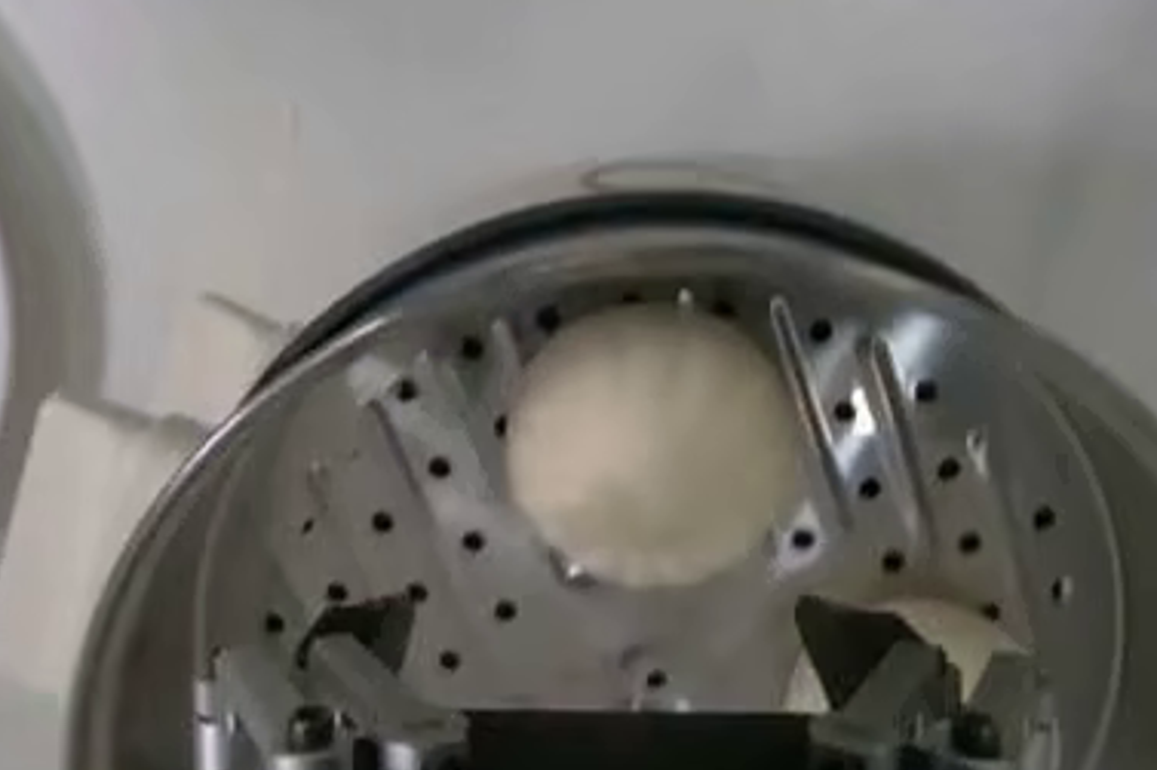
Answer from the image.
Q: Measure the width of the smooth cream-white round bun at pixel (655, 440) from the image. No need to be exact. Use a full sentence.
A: The span of the smooth cream-white round bun at pixel (655, 440) from edge to edge is 8 centimetres.
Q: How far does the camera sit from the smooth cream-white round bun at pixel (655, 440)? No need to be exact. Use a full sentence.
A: Along the camera's viewing axis, the smooth cream-white round bun at pixel (655, 440) is 24 centimetres out.
